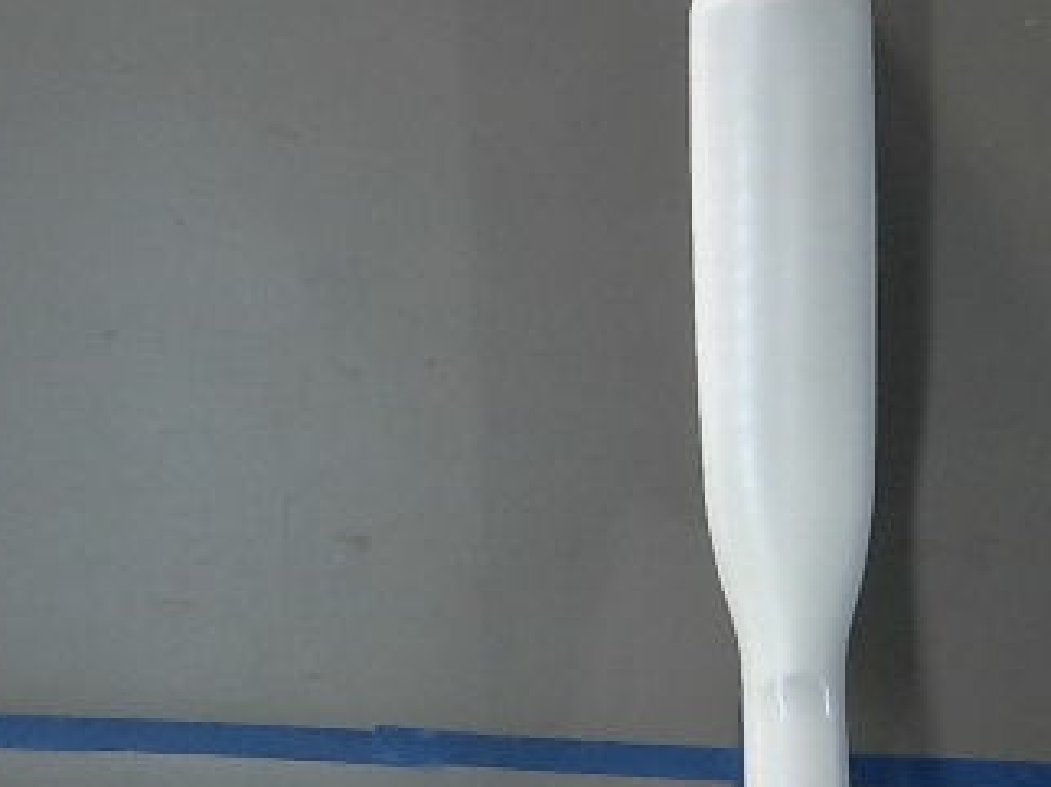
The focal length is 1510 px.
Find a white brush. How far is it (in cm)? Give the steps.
Position in the image: (778, 34)
Endpoints: (713, 537), (866, 537)
Size in pixels = 866 - 713 = 153 px
Actual size ≈ 3.4 cm
Distance from the camera = focal length × actual size / size in pixels = 1510 × 3.4 / 153 = 33.6 cm
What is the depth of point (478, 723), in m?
0.41
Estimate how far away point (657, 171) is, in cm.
37.7
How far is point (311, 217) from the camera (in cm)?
38.4
